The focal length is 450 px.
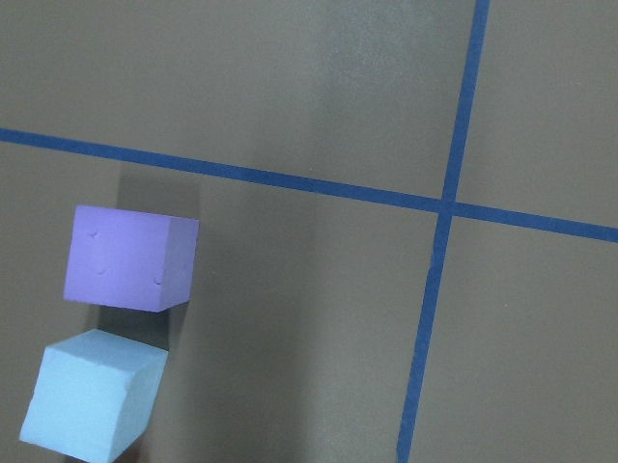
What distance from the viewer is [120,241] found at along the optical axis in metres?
0.276

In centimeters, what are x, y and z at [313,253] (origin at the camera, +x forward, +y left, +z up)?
(32.9, -0.3, -1.7)

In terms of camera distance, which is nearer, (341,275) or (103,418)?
(103,418)

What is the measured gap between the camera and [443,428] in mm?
321

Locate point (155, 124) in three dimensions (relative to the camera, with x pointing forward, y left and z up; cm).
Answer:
(33.7, 11.6, 8.0)

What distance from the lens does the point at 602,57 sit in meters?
0.320

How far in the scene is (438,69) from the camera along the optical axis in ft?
1.071

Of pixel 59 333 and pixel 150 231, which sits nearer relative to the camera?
pixel 150 231

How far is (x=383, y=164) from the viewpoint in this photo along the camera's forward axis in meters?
0.327

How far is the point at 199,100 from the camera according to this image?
33.6cm

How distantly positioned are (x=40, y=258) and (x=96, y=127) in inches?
4.28

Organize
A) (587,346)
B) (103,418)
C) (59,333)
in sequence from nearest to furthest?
(103,418)
(587,346)
(59,333)

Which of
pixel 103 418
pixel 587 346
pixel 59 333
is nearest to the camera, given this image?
pixel 103 418

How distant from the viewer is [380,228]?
32.7 centimetres

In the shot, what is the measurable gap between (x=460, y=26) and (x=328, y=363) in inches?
10.44

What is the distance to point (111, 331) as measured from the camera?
337 millimetres

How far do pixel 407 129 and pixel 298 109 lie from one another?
0.269 feet

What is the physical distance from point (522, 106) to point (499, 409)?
0.219m

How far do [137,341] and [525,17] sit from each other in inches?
14.67

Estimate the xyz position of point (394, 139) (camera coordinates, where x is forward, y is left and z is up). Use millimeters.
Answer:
(327, -63, 67)

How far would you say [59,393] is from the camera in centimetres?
27.3

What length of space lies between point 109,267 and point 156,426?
0.137m
